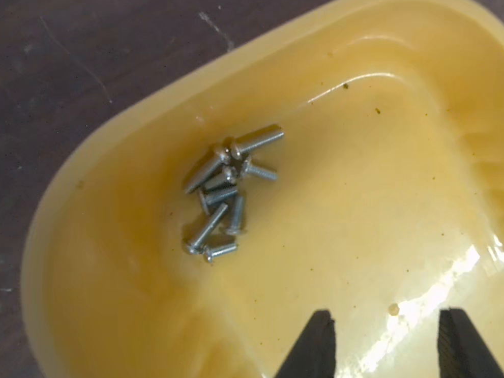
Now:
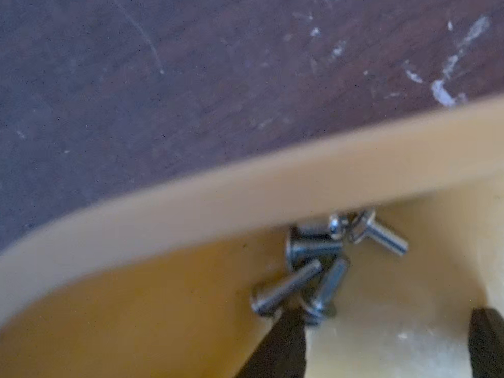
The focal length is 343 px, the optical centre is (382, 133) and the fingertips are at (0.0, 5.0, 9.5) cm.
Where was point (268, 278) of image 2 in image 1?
[198, 227]
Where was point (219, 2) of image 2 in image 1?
[154, 56]
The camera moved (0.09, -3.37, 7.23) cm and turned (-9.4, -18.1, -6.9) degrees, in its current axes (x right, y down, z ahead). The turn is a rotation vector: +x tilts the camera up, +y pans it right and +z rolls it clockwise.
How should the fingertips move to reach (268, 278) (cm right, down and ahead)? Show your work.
Same point in image 1: (198, 227)
Lens distortion: small
Without the rotation = (198, 227) rotated by (9.4, 18.1, 6.9) degrees = (318, 148)
Parallax in y = 148 - 278 = -130 px
Pixels from centre = 148 - 133 = 15 px
Depth = (focal length * move down - pixels from centre * move ahead) / parallax = (343 * (-3.37) - 15 * 7.23) / (-130) = (-1155.91 - 108.45) / (-130) = -1264.36 / (-130) = 9.7 cm
Right of the camera ~ -3.3 cm
Down from the camera ~ 3.9 cm
Offset = (right, down, depth) - fingertips = (-3.3, 3.9, 9.7) - (0.0, 5.0, 9.5) = (-3.3, -1.1, 0.2) cm
Between the fingers? maybe
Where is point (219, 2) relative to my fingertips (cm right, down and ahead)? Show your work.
Same point in image 1: (154, 56)
Lens distortion: small
Without the rotation = (154, 56) rotated by (9.4, 18.1, 6.9) degrees = (292, -10)
Parallax in x = 292 - 219 = 73 px
Pixels from centre = 292 - 382 = -90 px
Depth = (focal length * move right - pixels from centre * move ahead) / parallax = (343 * 0.09 - (-90) * 7.23) / 73 = (30.87 - (-650.7)) / 73 = 681.57 / 73 = 9.3 cm
Right of the camera ~ -4.5 cm
Down from the camera ~ -3.3 cm
Offset = (right, down, depth) - fingertips = (-4.5, -3.3, 9.3) - (0.0, 5.0, 9.5) = (-4.5, -8.3, -0.2) cm
Between the fingers? no
